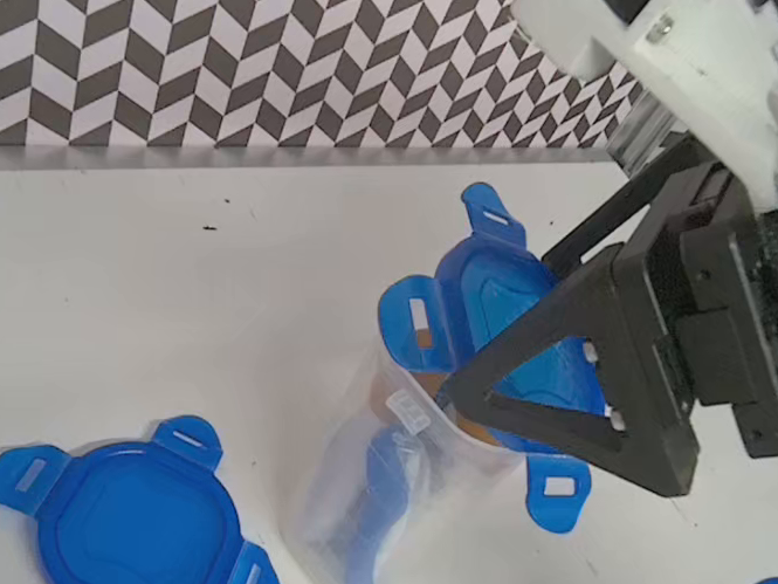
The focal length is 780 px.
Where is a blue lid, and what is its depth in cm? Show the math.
Position in the image: (145, 552)
Opposite edges: (44, 570), (235, 511)
Span in the image = sqrt((235 - 44)^2 + (570 - 511)^2) = 200 px
Physical span ≈ 8.5 cm
Distance from the camera = focal length * physical span / span in the image = 780 * 8.5 / 200 = 33.1 cm
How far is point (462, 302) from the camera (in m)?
0.277
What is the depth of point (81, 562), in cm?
32.8
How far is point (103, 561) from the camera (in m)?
0.332
